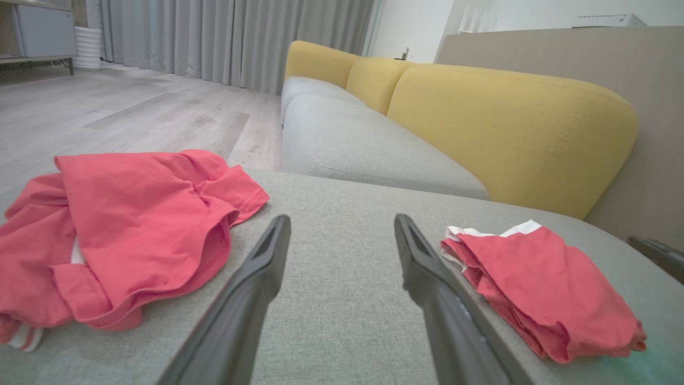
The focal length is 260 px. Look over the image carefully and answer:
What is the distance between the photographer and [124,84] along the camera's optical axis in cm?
214.2

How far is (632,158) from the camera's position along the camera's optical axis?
713mm

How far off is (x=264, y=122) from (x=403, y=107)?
1.135m

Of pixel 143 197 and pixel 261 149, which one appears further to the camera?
pixel 261 149

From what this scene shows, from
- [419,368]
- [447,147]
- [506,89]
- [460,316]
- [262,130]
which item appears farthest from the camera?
[262,130]

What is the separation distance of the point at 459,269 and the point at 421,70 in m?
1.361

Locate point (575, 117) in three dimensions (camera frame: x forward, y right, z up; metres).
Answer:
(0.632, 0.582, 0.218)

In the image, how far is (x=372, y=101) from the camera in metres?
1.852

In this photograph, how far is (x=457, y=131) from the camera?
0.993 meters

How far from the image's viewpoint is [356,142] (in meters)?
0.739

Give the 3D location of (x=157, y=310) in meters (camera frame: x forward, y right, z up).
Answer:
(0.169, -0.124, -0.071)

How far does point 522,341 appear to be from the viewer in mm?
215

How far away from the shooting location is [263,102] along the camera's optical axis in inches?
106.57

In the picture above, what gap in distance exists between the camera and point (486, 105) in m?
0.876

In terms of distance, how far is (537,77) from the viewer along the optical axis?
0.772 m

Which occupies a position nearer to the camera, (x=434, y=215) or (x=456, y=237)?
(x=456, y=237)

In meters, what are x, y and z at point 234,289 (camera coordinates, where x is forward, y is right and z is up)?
(0.070, -0.029, -0.023)

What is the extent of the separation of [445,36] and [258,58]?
7.888 ft

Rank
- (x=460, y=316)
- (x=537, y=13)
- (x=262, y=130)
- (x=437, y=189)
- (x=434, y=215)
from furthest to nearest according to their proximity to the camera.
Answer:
1. (x=262, y=130)
2. (x=537, y=13)
3. (x=437, y=189)
4. (x=434, y=215)
5. (x=460, y=316)

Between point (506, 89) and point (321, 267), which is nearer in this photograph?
point (321, 267)

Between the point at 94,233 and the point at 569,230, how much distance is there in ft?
2.240

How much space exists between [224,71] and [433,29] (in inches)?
100.24

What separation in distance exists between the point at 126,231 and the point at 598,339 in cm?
37.9
